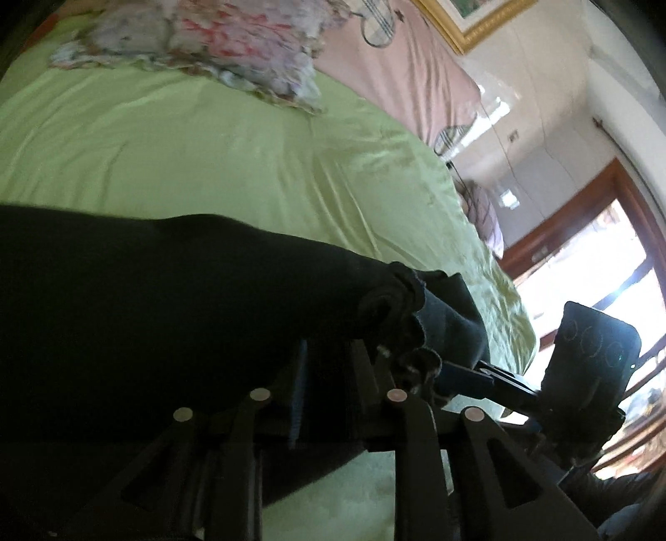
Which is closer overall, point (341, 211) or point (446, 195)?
point (341, 211)

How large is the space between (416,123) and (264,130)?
0.591m

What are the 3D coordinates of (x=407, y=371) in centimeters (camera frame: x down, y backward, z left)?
(5.4, -14.0, -4.7)

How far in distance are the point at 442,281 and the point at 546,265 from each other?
2.163 meters

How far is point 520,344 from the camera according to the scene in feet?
1.487

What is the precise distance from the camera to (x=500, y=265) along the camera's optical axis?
172.5 centimetres

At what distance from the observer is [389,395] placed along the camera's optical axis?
0.075 metres

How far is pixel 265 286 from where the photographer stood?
0.127m

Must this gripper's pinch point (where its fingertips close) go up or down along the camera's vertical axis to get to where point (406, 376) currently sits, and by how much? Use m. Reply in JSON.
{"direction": "down", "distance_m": 0.022}

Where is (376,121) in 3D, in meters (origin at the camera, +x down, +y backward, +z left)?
(-0.381, -0.527, -0.116)

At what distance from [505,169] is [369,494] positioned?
200.5 centimetres

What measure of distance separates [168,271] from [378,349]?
0.122 meters

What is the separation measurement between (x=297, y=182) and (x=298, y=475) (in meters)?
0.259

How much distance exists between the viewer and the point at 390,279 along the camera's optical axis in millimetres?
167

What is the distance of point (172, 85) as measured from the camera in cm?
19.3

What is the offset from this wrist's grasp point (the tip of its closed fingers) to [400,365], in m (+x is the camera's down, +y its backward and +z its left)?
(0.016, -0.012, -0.043)

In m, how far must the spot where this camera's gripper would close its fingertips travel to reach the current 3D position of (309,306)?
0.024

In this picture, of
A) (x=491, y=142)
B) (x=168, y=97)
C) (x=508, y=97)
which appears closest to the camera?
(x=168, y=97)

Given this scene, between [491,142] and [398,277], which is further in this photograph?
[491,142]

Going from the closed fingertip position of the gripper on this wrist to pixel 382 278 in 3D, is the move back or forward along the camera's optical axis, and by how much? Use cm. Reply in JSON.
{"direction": "forward", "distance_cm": 4.2}

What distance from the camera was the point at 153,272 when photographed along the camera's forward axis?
10.0 centimetres

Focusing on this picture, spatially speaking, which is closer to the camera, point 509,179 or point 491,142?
point 491,142

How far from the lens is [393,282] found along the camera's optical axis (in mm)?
164

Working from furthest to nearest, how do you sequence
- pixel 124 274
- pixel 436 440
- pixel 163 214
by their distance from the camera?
pixel 163 214 → pixel 124 274 → pixel 436 440

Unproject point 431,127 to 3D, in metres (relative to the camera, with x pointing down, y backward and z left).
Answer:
(-0.497, -0.682, -0.337)

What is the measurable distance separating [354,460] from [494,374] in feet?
0.385

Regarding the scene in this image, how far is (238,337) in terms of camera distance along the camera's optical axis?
11.2 cm
